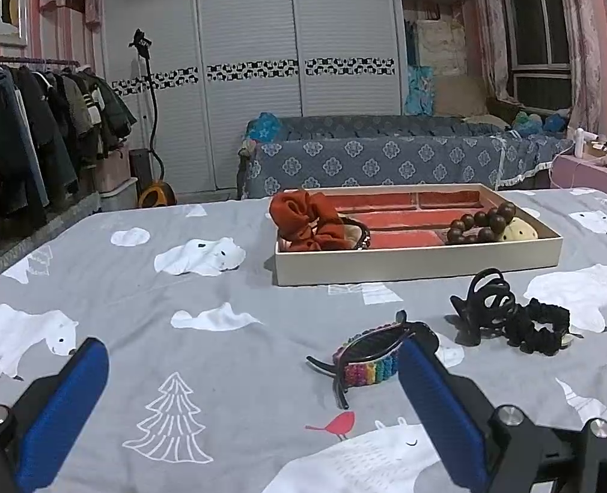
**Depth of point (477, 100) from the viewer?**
132.7 inches

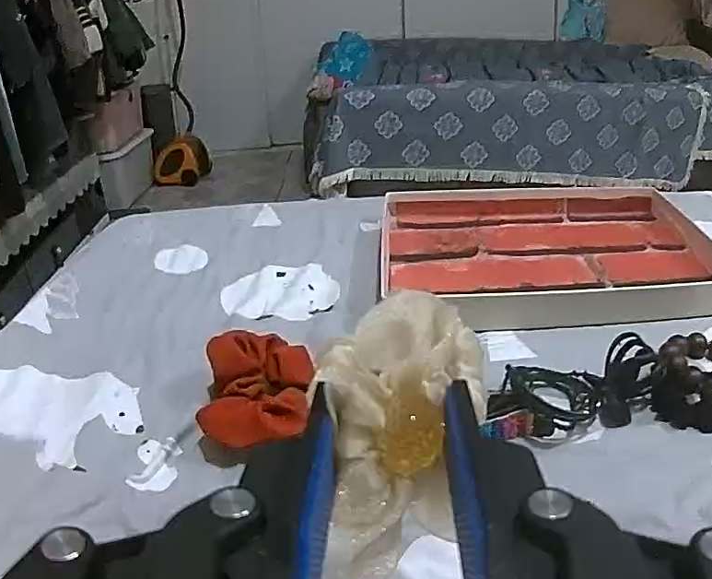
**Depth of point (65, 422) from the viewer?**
14.5 inches

